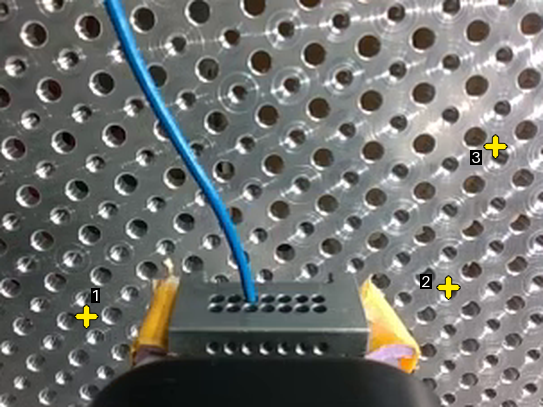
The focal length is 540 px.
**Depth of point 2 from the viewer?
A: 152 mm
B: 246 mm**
B

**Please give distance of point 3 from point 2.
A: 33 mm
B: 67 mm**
B

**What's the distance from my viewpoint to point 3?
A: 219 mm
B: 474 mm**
A

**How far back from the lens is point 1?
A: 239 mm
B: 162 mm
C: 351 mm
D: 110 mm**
A

